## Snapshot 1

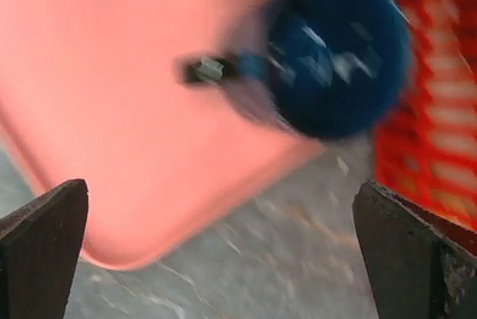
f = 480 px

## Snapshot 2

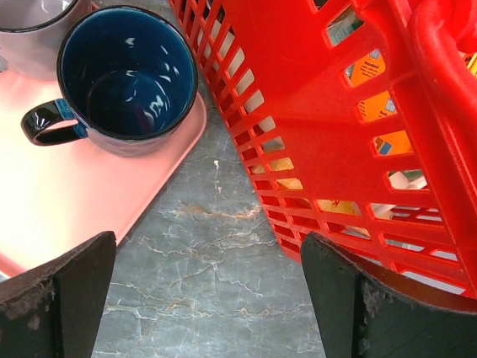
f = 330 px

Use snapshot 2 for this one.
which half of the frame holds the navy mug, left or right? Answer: Left
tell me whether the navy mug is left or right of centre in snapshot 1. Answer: Right
